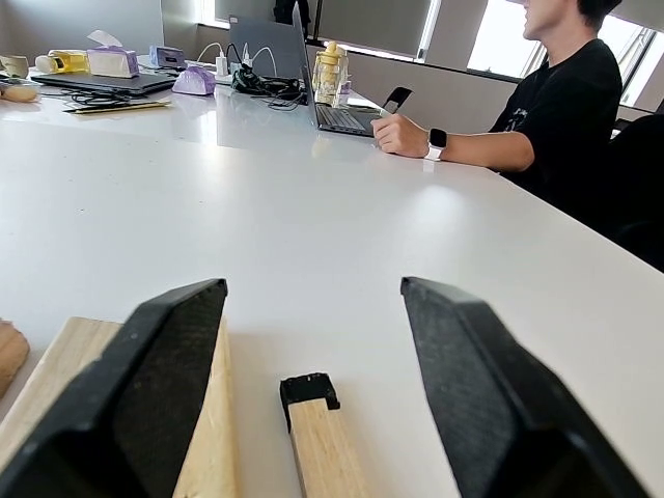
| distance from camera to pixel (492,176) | 63 centimeters. |
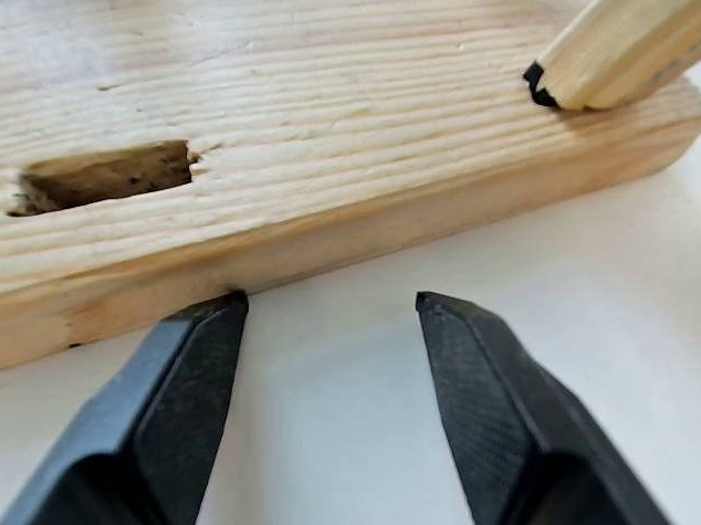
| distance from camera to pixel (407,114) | 10 centimeters. |
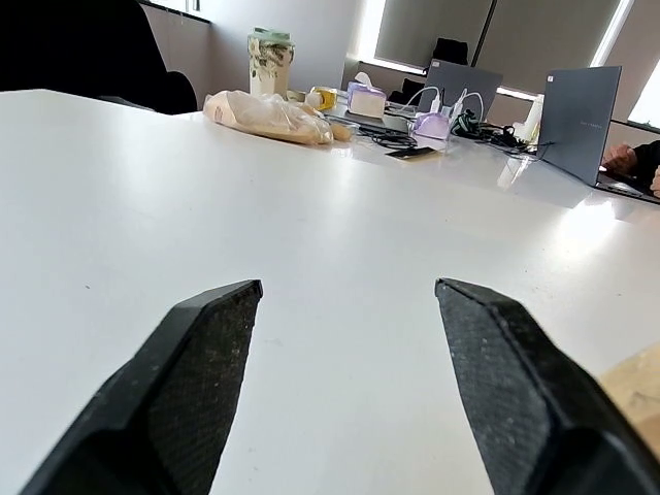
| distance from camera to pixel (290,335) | 16 centimeters. |
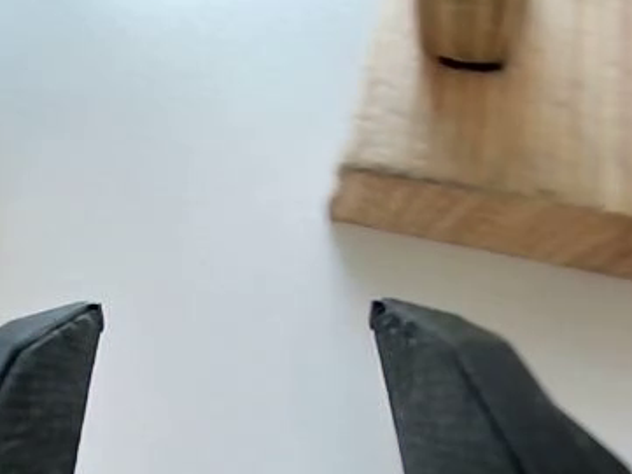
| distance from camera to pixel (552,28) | 13 centimeters. |
